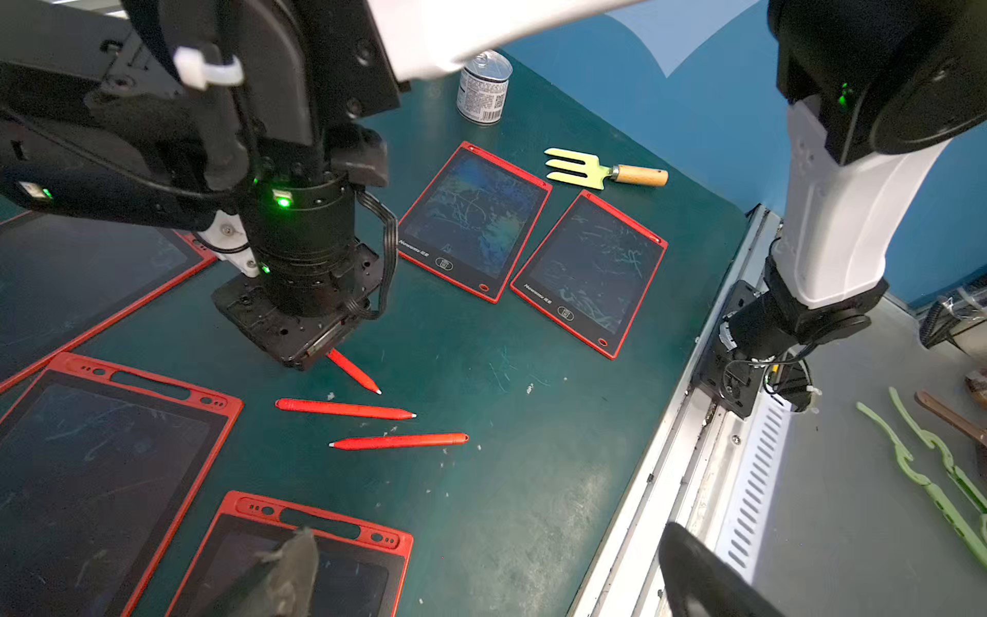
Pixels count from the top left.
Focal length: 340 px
Q: Does reaching the red stylus at (450, 438) mean moving the hand left or right?
[A] right [B] left
A: [B] left
Q: From this vantage point, how far off is the red stylus at (450, 438)?
[A] 12.1 inches [B] 23.1 inches [C] 6.3 inches
A: [A] 12.1 inches
